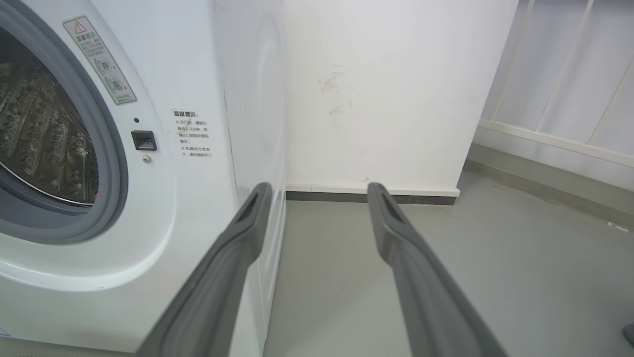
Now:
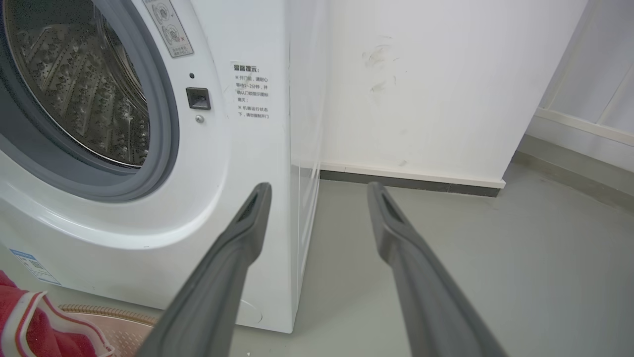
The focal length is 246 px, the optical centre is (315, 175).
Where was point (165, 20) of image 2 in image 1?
[107, 72]
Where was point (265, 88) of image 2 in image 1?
[205, 130]
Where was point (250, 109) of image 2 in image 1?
[193, 149]
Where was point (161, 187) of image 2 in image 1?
[114, 225]
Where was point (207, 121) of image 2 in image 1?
[154, 161]
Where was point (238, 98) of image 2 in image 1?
[181, 140]
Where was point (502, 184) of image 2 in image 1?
[457, 193]
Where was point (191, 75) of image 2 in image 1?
[136, 120]
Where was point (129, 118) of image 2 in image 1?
[83, 153]
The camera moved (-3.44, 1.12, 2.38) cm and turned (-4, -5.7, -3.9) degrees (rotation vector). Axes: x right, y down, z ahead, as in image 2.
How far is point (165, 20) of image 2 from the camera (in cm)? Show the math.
Match in image 1: (107, 72)
Lens distortion: too large to triangulate
Estimated depth ~ 21.9 cm
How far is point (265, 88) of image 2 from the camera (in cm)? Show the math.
Match in image 1: (205, 130)
Lens distortion: small
With the camera's turn undone = (205, 130) rotated by (4, 5.7, 3.9) degrees = (235, 108)
Parallax in x = 235 - 265 = -30 px
Pixels from centre = 235 - 315 = -80 px
Depth = (focal length * move right - pixels from centre * move ahead) / parallax = (246 * (-3.44) - (-80) * 2.38) / (-30) = (-846.24 - (-190.4)) / (-30) = -655.84 / (-30) = 21.9 cm
